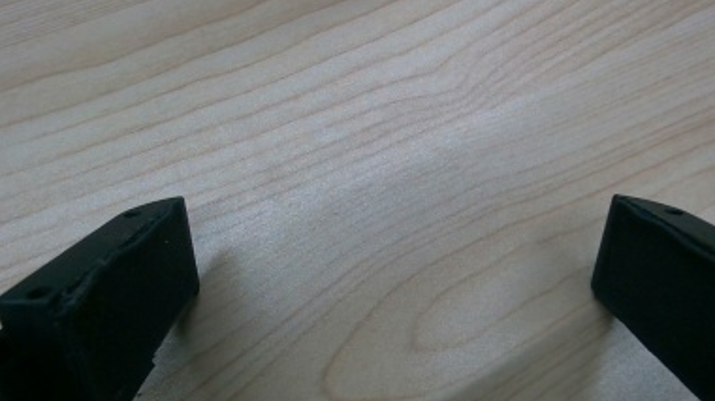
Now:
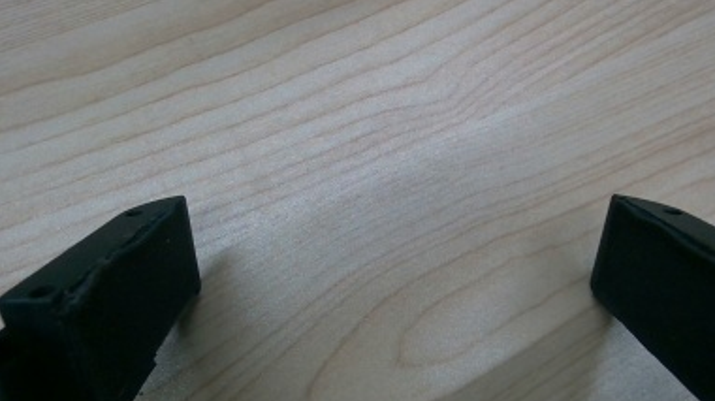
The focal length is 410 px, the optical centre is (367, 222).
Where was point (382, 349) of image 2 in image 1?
[397, 334]
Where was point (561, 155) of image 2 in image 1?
[570, 144]
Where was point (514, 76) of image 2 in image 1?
[523, 66]
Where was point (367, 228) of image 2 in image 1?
[380, 216]
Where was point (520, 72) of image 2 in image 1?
[528, 63]
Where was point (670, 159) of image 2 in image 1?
[678, 147]
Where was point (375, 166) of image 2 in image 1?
[386, 155]
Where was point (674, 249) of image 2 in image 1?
on the gripper
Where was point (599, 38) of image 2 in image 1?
[606, 29]
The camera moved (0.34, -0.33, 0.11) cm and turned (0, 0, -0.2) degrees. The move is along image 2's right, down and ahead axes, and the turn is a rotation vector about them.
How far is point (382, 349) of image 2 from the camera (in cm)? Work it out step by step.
In image 1: (397, 334)
Lens distortion: small
Corrected for the turn = (397, 334) rotated by (0, 0, 0.2) degrees = (397, 334)
Parallax in x = 397 − 382 = 15 px
Pixels from centre = 397 − 367 = 30 px
Depth = (focal length × move right − pixels from centre × move ahead) ÷ parallax = (410 × 0.34 − 30 × 0.11) ÷ 15 = (139.4 − 3.3) ÷ 15 = 136.1 ÷ 15 = 9.1 cm
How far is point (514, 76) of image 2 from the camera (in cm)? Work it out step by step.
In image 1: (523, 66)
Lens distortion: small
Corrected for the turn = (523, 66) rotated by (0, 0, 0.2) degrees = (524, 67)
Parallax in x = 524 − 514 = 10 px
Pixels from centre = 524 − 367 = 157 px
Depth = (focal length × move right − pixels from centre × move ahead) ÷ parallax = (410 × 0.34 − 157 × 0.11) ÷ 10 = (139.4 − 17.27) ÷ 10 = 122.13 ÷ 10 = 12.2 cm
